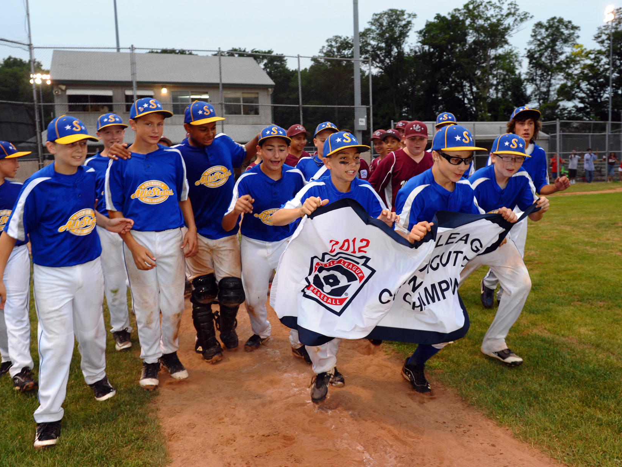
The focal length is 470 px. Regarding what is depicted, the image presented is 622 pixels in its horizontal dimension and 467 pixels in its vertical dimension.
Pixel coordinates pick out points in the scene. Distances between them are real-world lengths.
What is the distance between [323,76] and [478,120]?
118ft

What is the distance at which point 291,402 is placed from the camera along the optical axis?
4.24m

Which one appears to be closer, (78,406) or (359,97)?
(78,406)

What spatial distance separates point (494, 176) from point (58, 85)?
49.1 ft

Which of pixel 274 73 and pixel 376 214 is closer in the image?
pixel 376 214

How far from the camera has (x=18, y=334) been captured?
15.2 feet

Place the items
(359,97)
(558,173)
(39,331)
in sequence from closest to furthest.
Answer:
(39,331), (359,97), (558,173)

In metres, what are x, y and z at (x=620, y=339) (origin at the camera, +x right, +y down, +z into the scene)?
(3.47, 1.19, 5.35)

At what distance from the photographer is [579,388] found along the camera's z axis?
435 cm

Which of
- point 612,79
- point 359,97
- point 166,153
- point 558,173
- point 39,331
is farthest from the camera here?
point 612,79

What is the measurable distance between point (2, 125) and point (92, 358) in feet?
35.9

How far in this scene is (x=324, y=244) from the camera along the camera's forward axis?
3934 mm

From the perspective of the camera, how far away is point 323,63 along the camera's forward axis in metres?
16.7

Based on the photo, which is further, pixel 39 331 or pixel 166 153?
pixel 166 153

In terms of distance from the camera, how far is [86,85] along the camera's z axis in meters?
16.9

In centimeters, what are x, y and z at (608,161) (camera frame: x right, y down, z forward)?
(1716, -414, 2743)

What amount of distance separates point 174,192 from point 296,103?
12.5 m

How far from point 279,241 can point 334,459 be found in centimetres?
247

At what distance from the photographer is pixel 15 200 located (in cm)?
476

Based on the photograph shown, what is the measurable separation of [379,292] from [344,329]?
1.39 ft

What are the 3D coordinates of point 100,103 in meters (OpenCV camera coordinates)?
(-6.31, -3.89, 13.84)

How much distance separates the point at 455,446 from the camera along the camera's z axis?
358 centimetres

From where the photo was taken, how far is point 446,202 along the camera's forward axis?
4.27 meters
